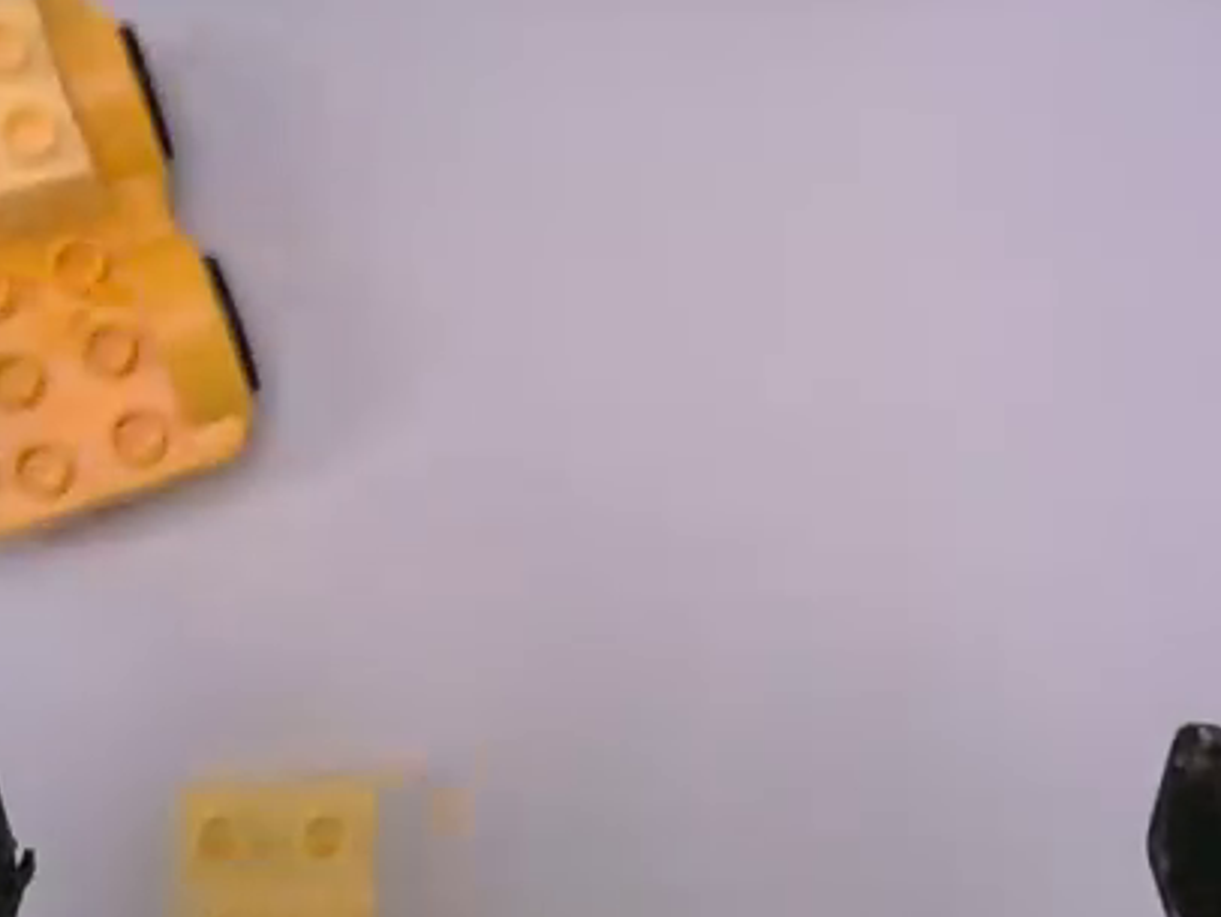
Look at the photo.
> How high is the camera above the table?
Around 22.4 cm
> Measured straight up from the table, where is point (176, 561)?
Around 0.0 cm
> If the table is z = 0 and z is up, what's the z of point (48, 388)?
Around 2.1 cm
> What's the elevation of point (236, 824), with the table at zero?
Around 1.9 cm
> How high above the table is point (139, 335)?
Around 2.2 cm
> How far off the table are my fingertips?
Around 12.6 cm
